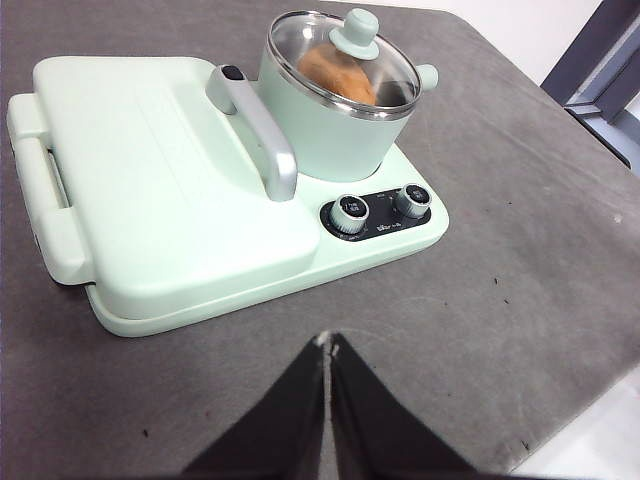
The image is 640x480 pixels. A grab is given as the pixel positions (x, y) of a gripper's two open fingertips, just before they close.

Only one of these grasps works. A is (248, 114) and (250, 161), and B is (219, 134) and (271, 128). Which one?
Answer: B

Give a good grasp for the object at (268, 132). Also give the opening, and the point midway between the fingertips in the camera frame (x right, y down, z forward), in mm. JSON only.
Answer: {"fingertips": [[216, 150], [296, 150]], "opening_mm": 70, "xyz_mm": [-58, -76, 381]}

